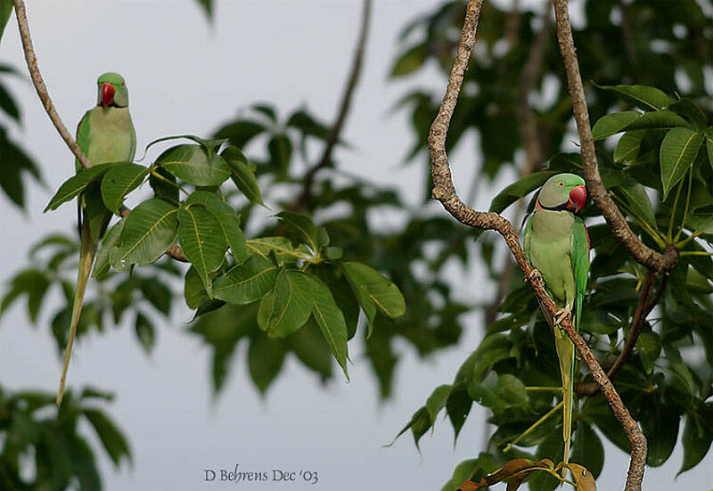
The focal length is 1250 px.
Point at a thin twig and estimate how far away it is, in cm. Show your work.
Location: (633, 330)
Opposite edges: (593, 395), (664, 274)
Size in pixels = sqrt((664 - 593)^2 + (395 - 274)^2) = 140 px
Physical size: about 22.5 cm
Depth = focal length * physical size / size in pixels = 1250 * 22.5 / 140 = 200.9 cm
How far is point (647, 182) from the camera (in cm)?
204.4
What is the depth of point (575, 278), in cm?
196.2
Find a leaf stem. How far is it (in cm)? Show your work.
Location: (686, 203)
Opposite edges: (676, 241), (692, 166)
Size in pixels = sqrt((692 - 676)^2 + (241 - 166)^2) = 77 px
Physical size: about 12.2 cm
Depth = focal length * physical size / size in pixels = 1250 * 12.2 / 77 = 198.1 cm
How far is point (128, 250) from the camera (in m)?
1.884
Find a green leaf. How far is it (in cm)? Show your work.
Location: (330, 322)
Opposite edges: (314, 276), (348, 379)
Size in pixels = sqrt((348 - 314)^2 + (379 - 276)^2) = 108 px
Physical size: about 17.0 cm
Depth = focal length * physical size / size in pixels = 1250 * 17.0 / 108 = 196.8 cm
